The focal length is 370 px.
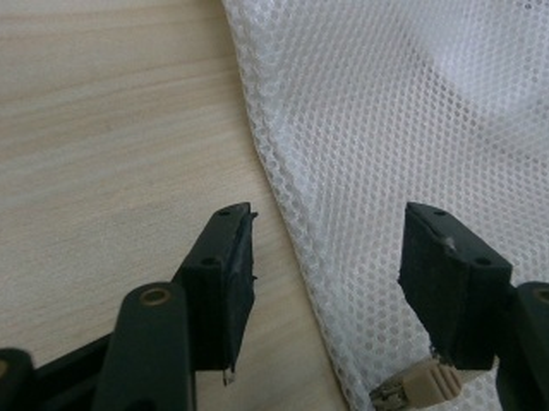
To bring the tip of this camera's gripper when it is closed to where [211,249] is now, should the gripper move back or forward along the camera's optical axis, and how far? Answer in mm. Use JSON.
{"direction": "back", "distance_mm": 34}

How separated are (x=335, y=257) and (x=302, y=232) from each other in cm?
1.5

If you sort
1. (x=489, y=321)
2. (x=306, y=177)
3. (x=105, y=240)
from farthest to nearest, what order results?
(x=306, y=177) > (x=105, y=240) > (x=489, y=321)

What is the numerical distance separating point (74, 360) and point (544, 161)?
0.641ft

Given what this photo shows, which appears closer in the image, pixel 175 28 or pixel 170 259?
pixel 170 259

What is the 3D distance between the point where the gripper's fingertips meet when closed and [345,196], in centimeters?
3.3

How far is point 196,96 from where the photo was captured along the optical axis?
0.141 metres

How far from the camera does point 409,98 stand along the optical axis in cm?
16.2

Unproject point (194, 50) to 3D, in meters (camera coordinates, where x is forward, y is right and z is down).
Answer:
(0.148, -0.031, -0.061)

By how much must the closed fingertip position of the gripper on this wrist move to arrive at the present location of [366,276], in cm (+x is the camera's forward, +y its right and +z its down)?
(2.1, 1.6, 1.8)

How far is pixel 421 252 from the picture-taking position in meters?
0.084

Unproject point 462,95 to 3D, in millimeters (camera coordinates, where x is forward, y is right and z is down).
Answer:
(167, 87, -52)

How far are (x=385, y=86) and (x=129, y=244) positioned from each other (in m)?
0.120

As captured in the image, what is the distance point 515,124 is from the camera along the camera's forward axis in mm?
168

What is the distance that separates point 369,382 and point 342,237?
0.163 ft

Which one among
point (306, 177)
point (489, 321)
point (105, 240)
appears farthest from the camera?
point (306, 177)

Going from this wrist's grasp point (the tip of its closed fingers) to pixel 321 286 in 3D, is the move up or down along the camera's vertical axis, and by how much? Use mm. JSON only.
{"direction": "down", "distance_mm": 21}

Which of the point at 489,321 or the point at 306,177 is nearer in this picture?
the point at 489,321

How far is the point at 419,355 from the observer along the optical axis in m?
0.122

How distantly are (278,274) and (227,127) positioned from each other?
0.058 metres

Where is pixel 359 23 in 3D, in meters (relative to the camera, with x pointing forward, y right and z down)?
(0.153, 0.036, -0.076)

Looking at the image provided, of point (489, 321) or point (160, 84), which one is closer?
point (489, 321)

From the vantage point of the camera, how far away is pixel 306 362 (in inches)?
4.75

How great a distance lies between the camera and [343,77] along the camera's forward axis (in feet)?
0.499

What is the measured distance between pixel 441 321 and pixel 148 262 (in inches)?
3.35

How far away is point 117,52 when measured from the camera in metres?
0.140

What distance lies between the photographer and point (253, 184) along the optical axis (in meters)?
0.136
